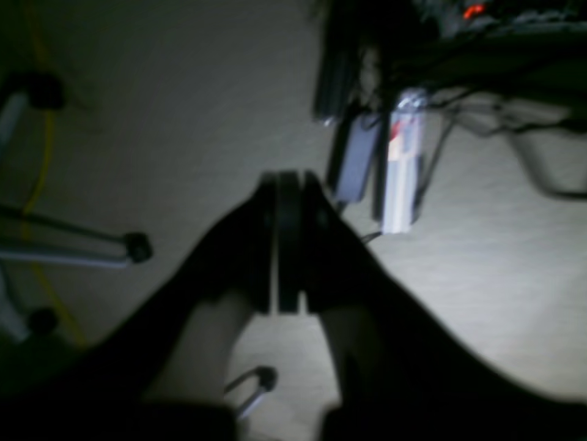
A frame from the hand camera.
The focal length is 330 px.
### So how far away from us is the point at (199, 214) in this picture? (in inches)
19.2

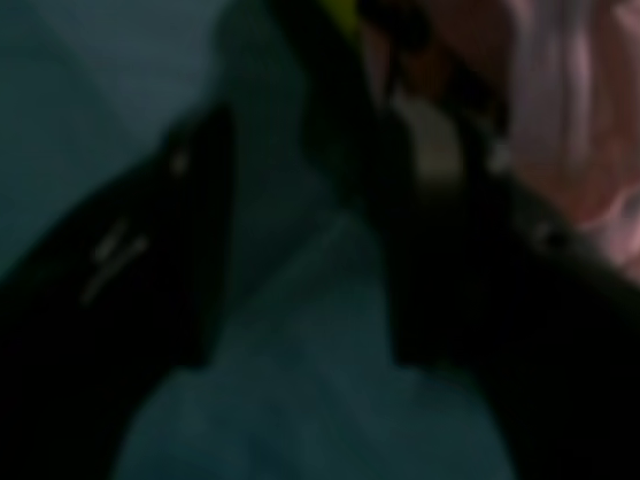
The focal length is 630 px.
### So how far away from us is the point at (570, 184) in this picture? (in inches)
8.0

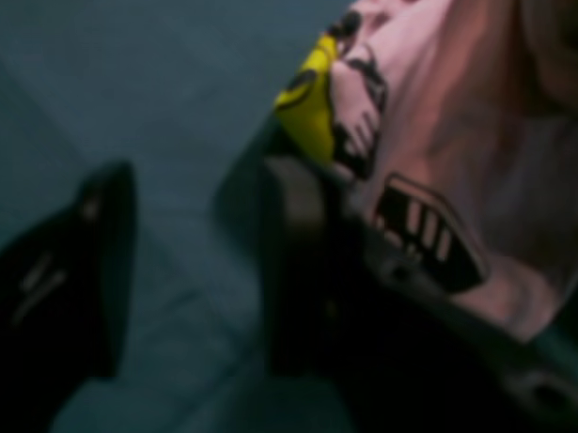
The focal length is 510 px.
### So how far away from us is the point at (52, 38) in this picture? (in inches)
8.2

